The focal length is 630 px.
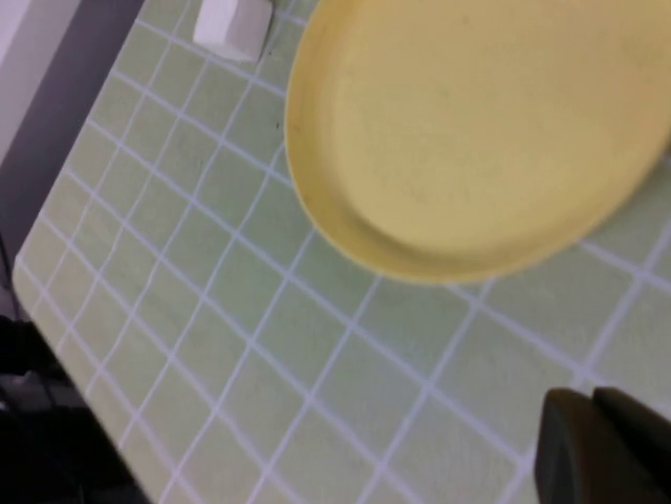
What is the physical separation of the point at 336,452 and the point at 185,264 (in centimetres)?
14.9

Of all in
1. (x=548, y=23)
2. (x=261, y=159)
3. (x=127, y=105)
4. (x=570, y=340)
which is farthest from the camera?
(x=127, y=105)

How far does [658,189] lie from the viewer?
0.23m

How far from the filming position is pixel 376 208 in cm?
29.6

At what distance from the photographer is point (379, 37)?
1.026 feet

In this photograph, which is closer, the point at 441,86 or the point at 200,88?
the point at 441,86

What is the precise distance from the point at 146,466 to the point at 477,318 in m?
0.21

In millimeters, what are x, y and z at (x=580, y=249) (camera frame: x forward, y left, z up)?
(242, -93, 6)

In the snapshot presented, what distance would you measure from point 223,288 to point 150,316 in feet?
0.20

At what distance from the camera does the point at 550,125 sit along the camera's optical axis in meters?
0.26

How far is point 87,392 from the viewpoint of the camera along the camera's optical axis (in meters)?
0.40

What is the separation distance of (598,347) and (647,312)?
2.1 cm

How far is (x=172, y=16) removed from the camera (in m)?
0.43

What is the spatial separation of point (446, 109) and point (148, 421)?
0.772 feet

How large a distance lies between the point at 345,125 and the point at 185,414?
0.18m

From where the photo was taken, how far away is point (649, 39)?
0.24m

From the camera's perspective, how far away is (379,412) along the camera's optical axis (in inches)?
10.95

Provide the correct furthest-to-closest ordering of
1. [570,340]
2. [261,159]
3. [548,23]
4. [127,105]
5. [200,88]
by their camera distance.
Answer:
[127,105] → [200,88] → [261,159] → [548,23] → [570,340]

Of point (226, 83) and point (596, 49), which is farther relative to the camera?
point (226, 83)

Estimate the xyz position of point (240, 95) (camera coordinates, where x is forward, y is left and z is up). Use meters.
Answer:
(0.372, 0.054, 0.100)

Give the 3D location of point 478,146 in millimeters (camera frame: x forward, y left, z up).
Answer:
(274, -63, 51)

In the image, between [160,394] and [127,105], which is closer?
[160,394]

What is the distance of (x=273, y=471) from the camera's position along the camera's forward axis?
0.30 metres
